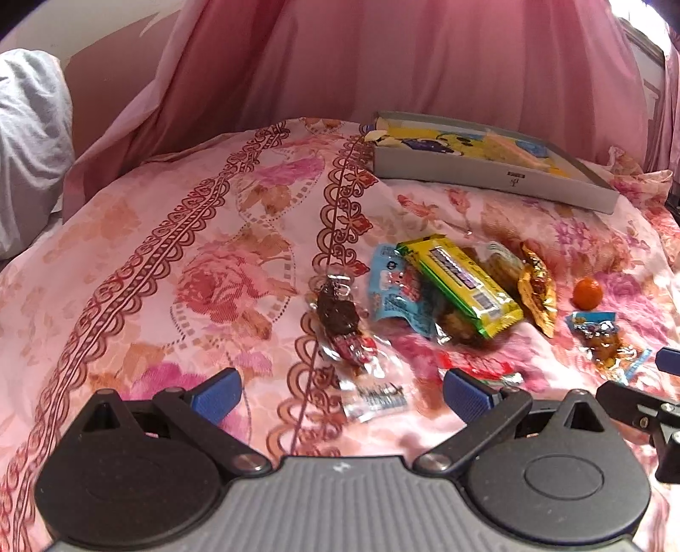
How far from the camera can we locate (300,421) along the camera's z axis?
0.16 meters

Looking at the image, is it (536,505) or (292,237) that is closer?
(536,505)

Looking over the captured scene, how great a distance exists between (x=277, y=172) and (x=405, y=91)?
1.439 ft

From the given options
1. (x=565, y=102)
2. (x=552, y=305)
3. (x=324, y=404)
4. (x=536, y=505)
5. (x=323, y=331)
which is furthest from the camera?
(x=565, y=102)

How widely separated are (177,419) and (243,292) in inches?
6.55

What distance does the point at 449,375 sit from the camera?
0.429ft

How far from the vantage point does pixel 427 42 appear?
0.48 metres

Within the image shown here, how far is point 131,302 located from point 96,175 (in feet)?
1.04

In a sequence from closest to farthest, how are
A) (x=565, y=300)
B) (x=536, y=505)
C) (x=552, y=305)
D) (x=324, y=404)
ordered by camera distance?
(x=536, y=505)
(x=324, y=404)
(x=552, y=305)
(x=565, y=300)

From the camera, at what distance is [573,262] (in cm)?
29.5

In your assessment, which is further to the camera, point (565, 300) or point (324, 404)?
point (565, 300)

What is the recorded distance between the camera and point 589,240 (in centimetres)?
29.5

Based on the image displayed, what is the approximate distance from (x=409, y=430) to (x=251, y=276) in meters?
0.17

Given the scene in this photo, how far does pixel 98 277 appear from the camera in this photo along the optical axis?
223 millimetres

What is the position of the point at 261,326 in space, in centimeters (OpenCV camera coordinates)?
(-5.7, 2.1, 21.3)

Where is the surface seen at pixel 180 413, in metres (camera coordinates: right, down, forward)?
(-0.045, 0.033, 0.076)

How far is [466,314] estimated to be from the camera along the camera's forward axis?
21.5 cm

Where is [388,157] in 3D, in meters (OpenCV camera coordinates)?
(0.050, -0.149, 0.316)

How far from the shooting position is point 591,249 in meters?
0.29

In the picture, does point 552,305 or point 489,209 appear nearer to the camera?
point 552,305

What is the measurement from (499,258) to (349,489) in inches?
9.94

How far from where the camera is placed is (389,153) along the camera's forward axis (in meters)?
0.31

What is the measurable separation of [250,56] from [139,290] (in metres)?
0.52
